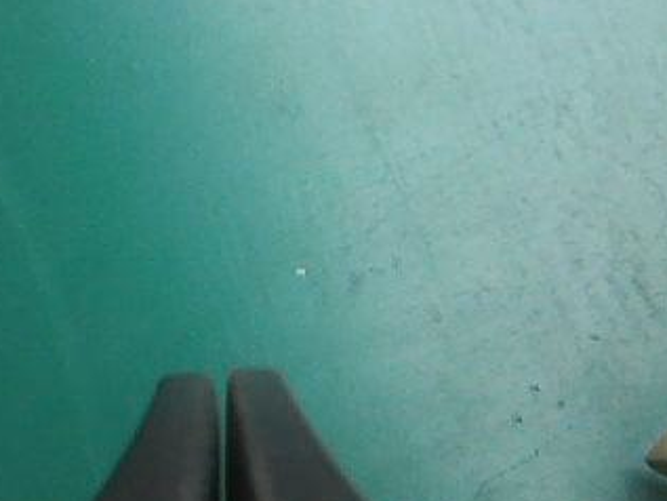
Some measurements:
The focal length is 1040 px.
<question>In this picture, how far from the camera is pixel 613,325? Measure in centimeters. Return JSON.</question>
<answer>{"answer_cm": 41.1}</answer>
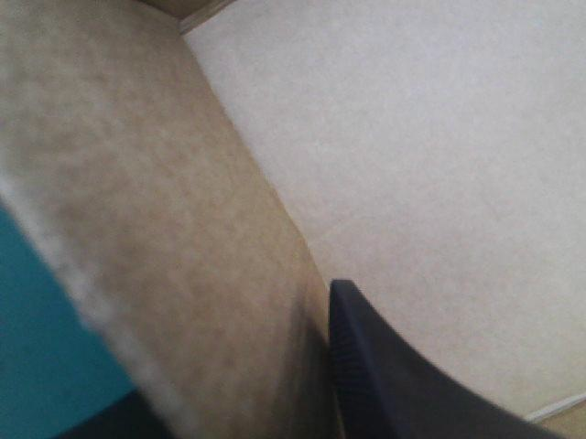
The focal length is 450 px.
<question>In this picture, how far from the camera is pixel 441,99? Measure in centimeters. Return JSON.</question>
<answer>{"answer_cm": 16.2}</answer>
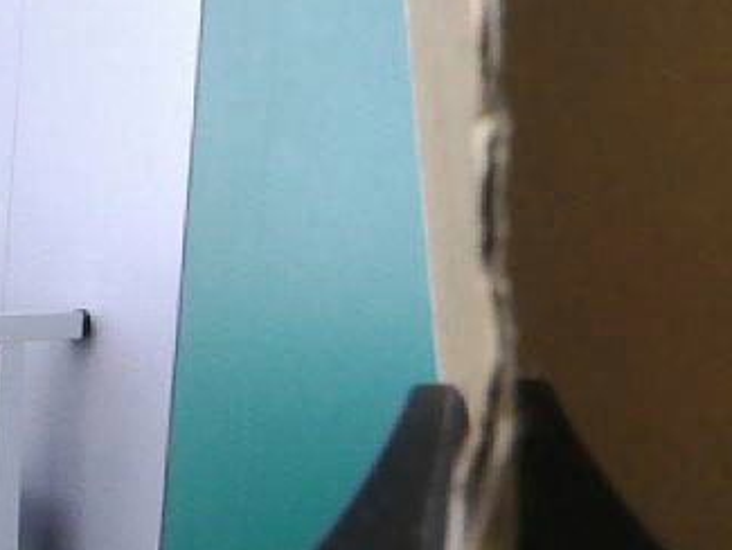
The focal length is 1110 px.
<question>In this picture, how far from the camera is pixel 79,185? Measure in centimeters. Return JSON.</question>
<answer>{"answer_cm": 224.3}</answer>
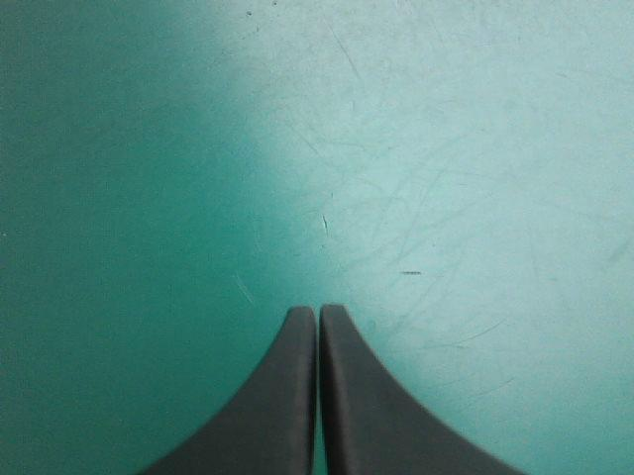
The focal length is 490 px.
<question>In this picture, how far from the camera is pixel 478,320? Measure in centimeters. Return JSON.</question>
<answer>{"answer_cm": 23.9}</answer>
